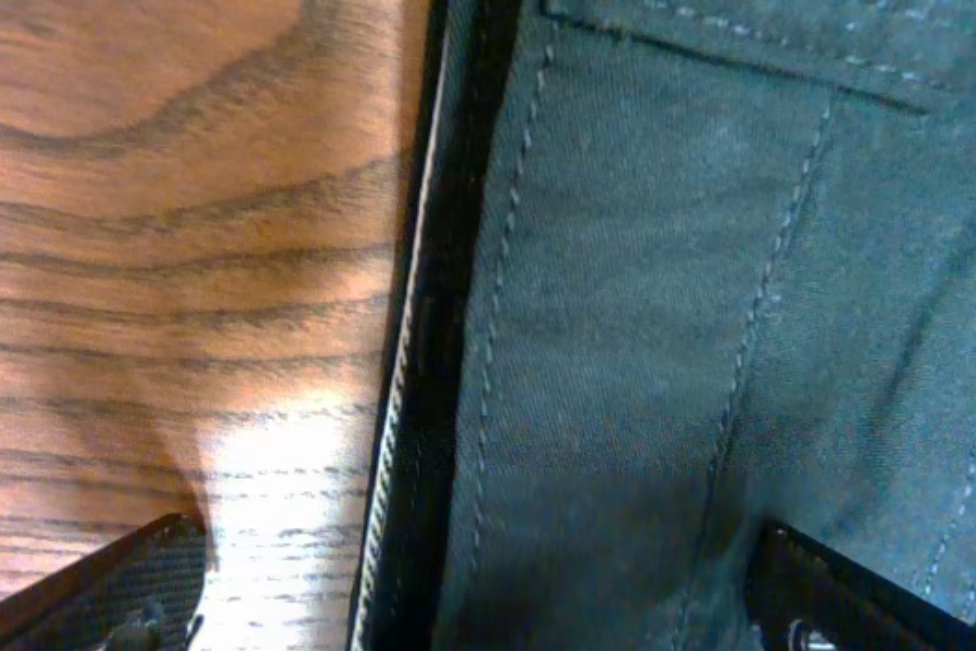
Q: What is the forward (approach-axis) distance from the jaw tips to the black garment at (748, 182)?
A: 21 mm
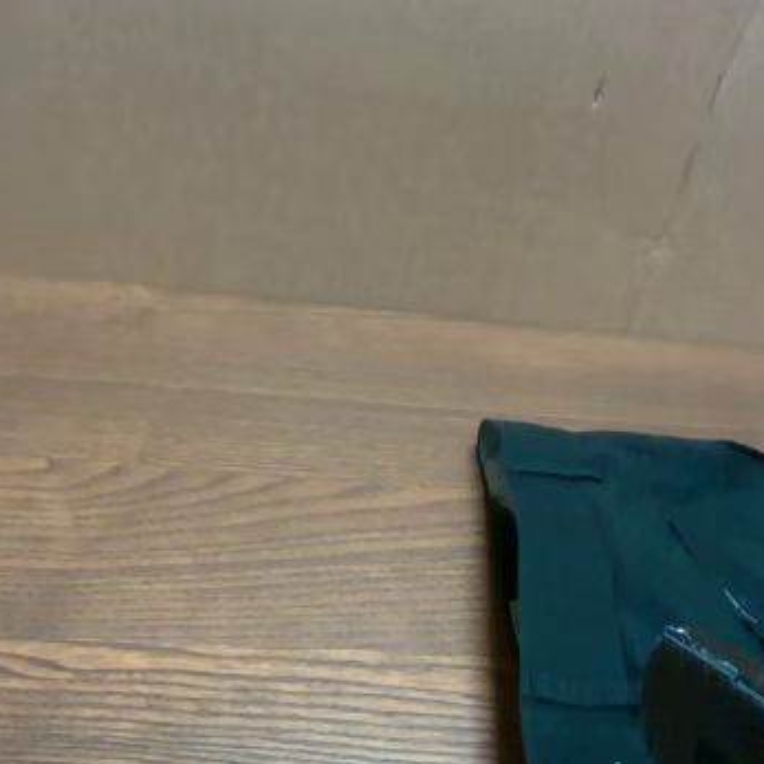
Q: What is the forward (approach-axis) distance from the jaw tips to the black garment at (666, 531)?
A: 221 mm
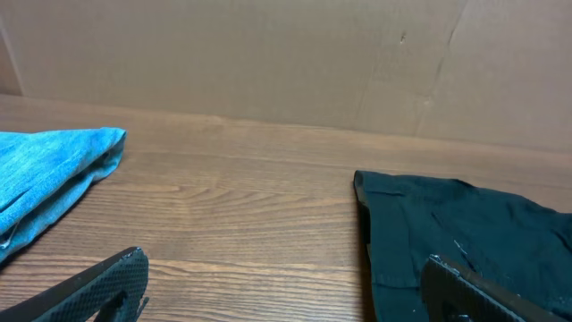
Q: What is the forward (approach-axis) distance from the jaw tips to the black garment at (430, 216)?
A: 215 mm
